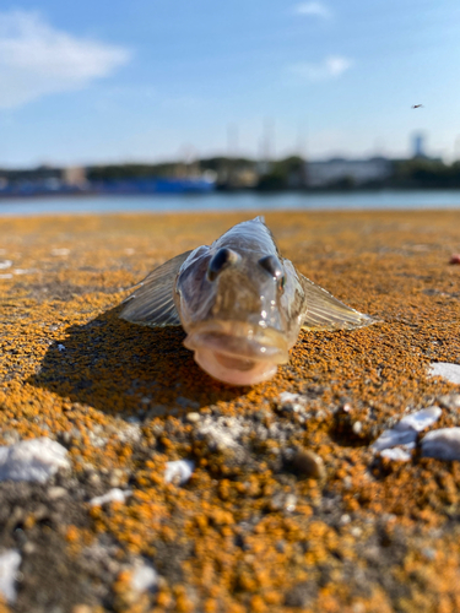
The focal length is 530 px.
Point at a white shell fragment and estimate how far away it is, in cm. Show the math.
Position in the image: (407, 429)
Edges: (374, 449), (440, 410)
Size in the image = √((440 - 374)² + (449 - 410)²) = 77 px
Actual size ≈ 1.4 cm
Distance from the camera = focal length × actual size / size in the image = 530 × 1.4 / 77 = 9.6 cm
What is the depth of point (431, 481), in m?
0.08
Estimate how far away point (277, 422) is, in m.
0.10
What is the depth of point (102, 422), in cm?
9.3
